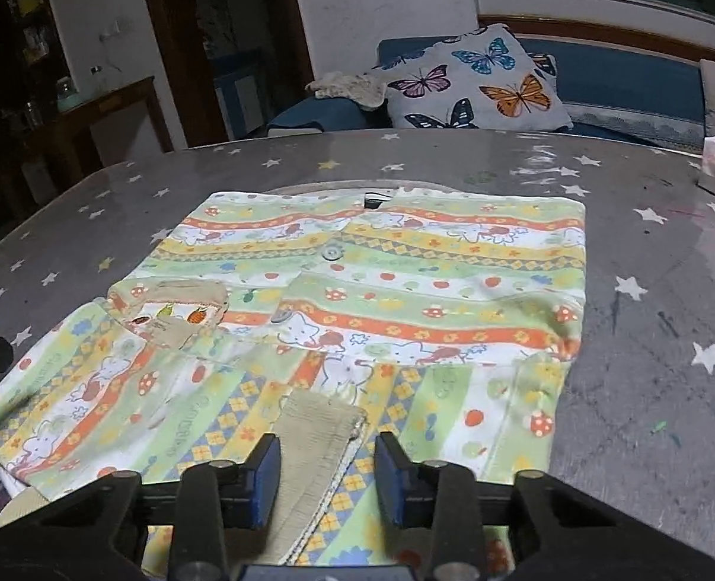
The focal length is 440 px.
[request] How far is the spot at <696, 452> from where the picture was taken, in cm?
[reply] 13.8cm
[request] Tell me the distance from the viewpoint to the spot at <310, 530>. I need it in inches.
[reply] 5.4in
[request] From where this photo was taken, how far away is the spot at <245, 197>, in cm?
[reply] 40.5cm
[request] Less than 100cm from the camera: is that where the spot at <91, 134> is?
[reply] nope
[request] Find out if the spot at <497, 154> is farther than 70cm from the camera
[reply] nope
